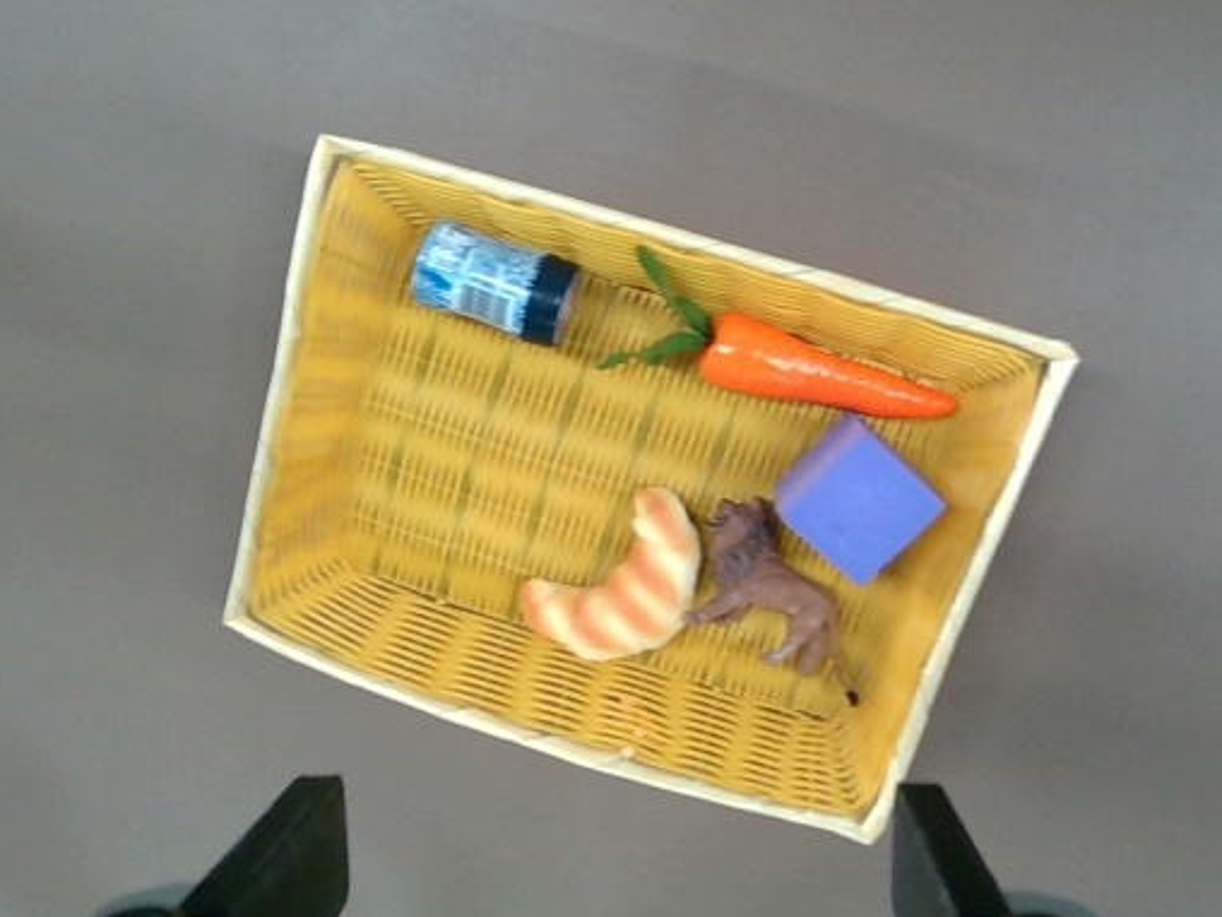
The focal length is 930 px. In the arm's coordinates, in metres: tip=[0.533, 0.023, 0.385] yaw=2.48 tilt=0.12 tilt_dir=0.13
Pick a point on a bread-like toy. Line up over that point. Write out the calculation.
Bread-like toy: pixel (619, 617)
Spot straight below the gripper: (722, 434)
Gap right in the image ~ -0.057 m
Gap up in the image ~ -0.099 m
Image right, in the arm's axes = (cos(yaw), sin(yaw)) = (cos(2.48), sin(2.48)) = (-0.789, 0.614)
Image up, in the arm's axes = (-sin(yaw), cos(yaw)) = (-0.614, -0.789)
Move = gap right * image right + gap up * image up = -0.057 * (-0.789, 0.614) + (-0.099) * (-0.614, -0.789) = (0.106, 0.043) m
Goal = tip + move = (0.533, 0.023) + (0.106, 0.043) = (0.639, 0.066) m
Distance to move = sqrt(0.106**2 + 0.043**2) = 0.114 m
Lined up to begin with (within 0.02 m)? 0.114 >= 0.02, so no
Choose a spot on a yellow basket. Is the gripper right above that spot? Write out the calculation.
Yellow basket: pixel (448, 460)
Spot straight below the gripper: (722, 434)
Gap right in the image ~ -0.162 m
Gap up in the image ~ -0.016 m
Image right, in the arm's axes = (cos(yaw), sin(yaw)) = (cos(2.48), sin(2.48)) = (-0.789, 0.614)
Image up, in the arm's axes = (-sin(yaw), cos(yaw)) = (-0.614, -0.789)
Move = gap right * image right + gap up * image up = -0.162 * (-0.789, 0.614) + (-0.016) * (-0.614, -0.789) = (0.138, -0.087) m
Goal = tip + move = (0.533, 0.023) + (0.138, -0.087) = (0.671, -0.064) m
Distance to move = sqrt(0.138**2 + (-0.087)**2) = 0.163 m
Lined up (within 0.02 m)? 0.163 >= 0.02, so no
